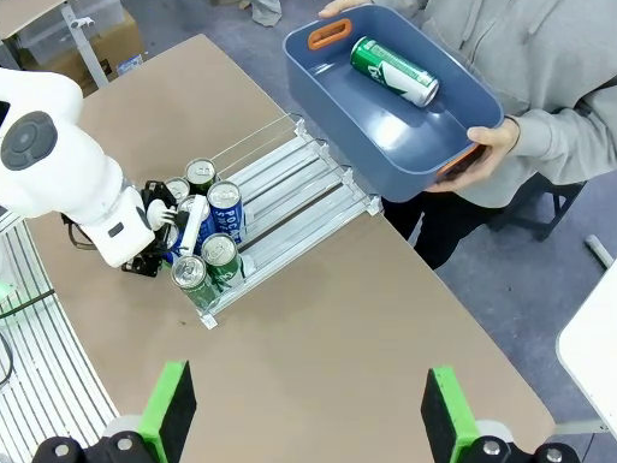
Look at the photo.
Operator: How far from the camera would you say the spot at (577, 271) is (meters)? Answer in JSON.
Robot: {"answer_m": 1.733}
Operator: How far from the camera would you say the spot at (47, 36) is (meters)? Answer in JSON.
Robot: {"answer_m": 1.592}
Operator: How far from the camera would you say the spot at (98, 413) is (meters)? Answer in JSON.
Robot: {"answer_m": 0.763}
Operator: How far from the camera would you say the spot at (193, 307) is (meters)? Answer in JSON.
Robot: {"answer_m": 0.728}
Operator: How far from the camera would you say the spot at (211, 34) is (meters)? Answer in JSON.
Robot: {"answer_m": 2.248}
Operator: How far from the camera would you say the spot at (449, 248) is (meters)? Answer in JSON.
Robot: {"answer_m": 1.191}
